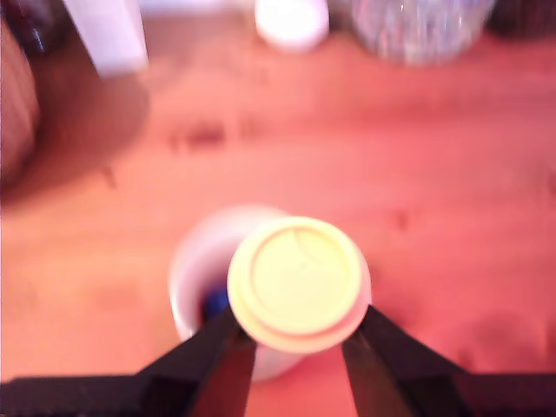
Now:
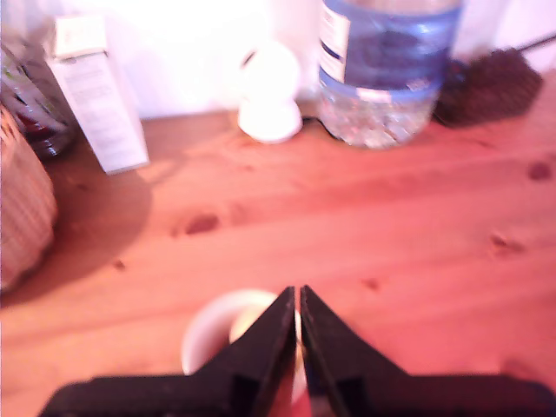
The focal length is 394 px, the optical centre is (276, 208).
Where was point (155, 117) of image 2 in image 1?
[158, 15]
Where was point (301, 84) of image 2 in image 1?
out of view
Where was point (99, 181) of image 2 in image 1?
[91, 84]
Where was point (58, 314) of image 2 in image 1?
[37, 227]
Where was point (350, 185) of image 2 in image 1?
[382, 105]
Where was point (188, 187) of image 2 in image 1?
[192, 96]
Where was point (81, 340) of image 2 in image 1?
[61, 257]
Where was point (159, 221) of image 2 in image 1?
[157, 133]
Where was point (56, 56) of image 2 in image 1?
out of view
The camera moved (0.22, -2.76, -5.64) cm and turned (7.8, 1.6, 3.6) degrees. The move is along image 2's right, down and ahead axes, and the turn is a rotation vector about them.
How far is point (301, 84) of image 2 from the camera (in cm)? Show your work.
In image 1: out of view, so can't triangulate
Depth by eye ≈ 55.0 cm
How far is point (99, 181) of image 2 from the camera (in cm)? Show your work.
In image 1: (91, 84)
Lens distortion: small
Corrected for the turn = (91, 84) rotated by (-7.8, -1.6, -3.6) degrees = (78, 151)
Disparity in y = 151 - 181 = -30 px
Pixels from centre = 151 - 208 = -57 px
Depth = (focal length · move down - pixels from centre · move ahead) / disparity = (394 · (-2.76) - (-57) · (-5.64)) / (-30) = (-1087.44 - 321.48) / (-30) = -1408.92 / (-30) = 47.0 cm
